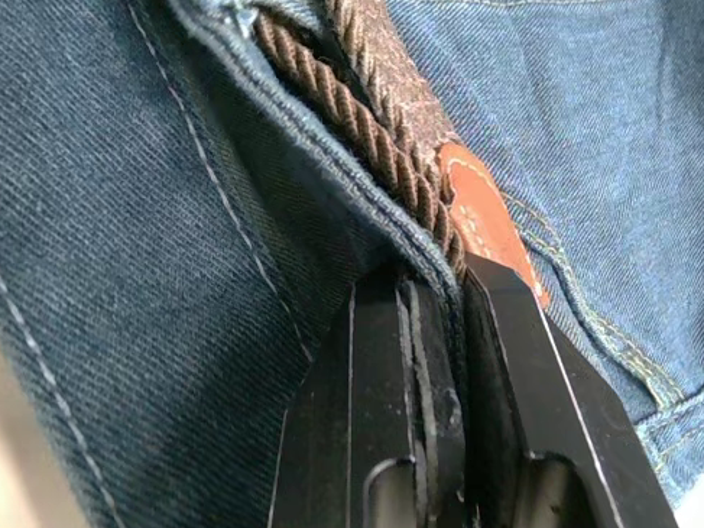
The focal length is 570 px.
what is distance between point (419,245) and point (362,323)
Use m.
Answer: 0.016
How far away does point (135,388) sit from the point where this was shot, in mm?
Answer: 87
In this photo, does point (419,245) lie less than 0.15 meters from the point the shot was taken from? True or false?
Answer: true
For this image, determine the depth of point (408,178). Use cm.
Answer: 8.3
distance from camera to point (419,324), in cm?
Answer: 7.2
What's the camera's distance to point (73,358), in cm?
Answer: 8.6
